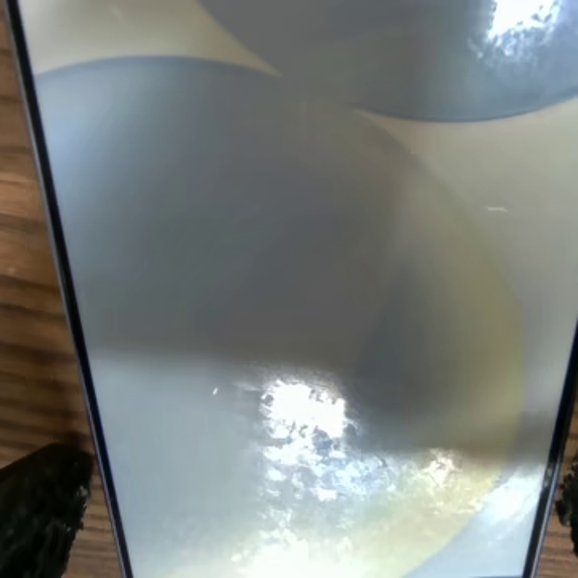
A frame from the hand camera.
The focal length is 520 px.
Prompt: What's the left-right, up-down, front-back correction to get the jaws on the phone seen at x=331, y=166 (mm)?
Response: right 0 millimeters, then up 56 millimeters, then forward 2 millimeters

